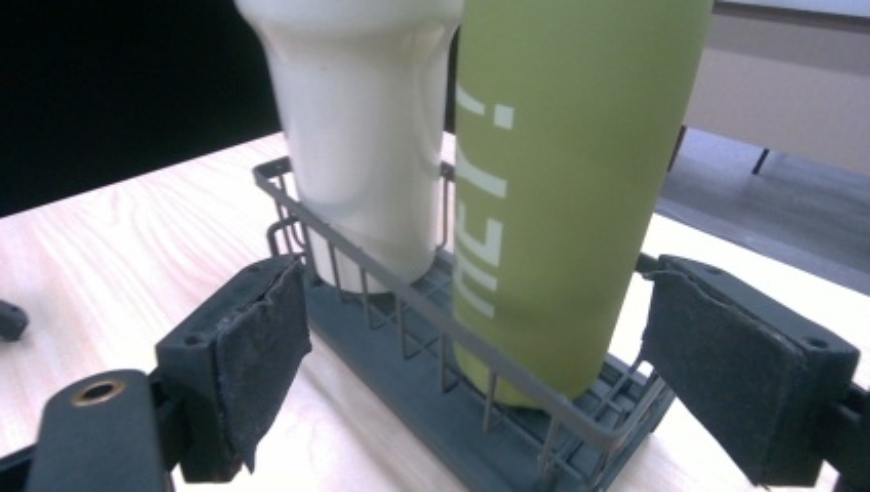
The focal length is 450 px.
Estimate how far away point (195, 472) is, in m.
0.07
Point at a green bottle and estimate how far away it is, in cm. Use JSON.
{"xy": [577, 66], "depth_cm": 10.5}
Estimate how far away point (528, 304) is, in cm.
15.1
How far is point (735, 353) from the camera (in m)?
0.07
